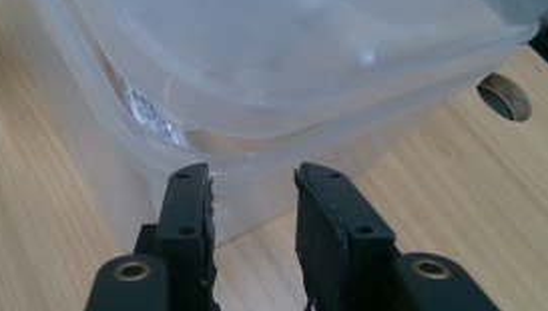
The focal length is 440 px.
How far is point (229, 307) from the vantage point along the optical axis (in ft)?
0.66

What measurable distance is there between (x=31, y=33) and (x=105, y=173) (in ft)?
0.35

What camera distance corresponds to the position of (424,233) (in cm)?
26.6

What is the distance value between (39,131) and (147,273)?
0.591ft

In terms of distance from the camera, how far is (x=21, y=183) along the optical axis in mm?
195

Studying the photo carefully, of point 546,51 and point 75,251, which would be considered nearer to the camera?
point 75,251

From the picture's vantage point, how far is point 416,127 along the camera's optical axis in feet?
1.01

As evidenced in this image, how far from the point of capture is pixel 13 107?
0.21 m

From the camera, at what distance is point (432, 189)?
0.943 ft

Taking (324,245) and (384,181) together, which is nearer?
(324,245)

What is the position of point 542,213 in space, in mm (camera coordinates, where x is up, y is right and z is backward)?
(-39, 176, -311)

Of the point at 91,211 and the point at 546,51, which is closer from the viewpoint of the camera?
the point at 91,211

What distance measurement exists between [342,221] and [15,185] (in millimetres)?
177

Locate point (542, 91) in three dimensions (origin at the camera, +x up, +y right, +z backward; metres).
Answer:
(0.052, 0.219, -0.390)

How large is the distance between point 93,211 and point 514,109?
32.3 cm

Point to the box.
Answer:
(276, 19)

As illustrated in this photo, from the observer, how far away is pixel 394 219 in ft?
0.86

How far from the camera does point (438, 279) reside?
0.228ft
